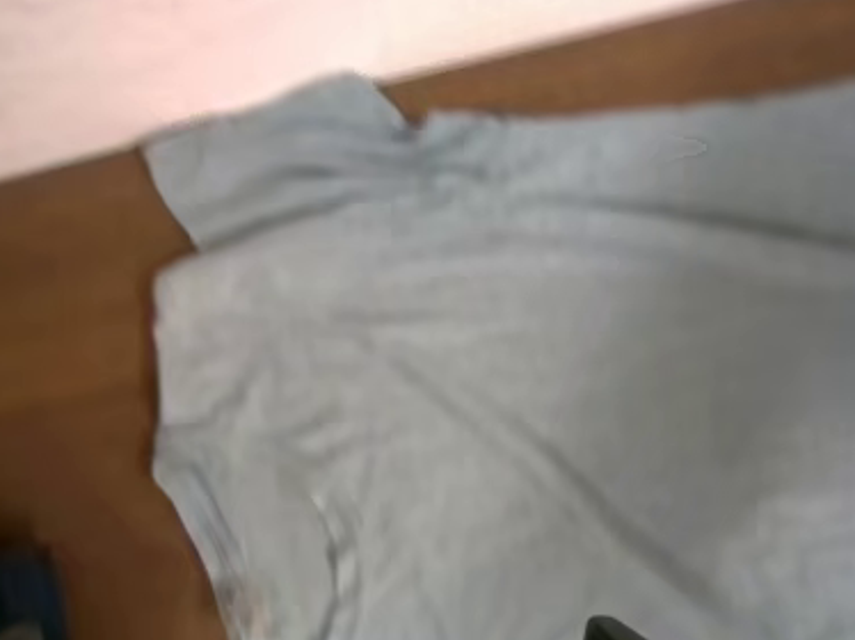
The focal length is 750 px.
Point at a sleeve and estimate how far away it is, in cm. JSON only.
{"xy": [268, 165], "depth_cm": 46.4}
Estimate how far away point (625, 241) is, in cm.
43.9
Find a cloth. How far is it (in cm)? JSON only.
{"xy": [604, 362], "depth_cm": 42.7}
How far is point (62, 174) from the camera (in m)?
0.473
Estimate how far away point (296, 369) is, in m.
0.439
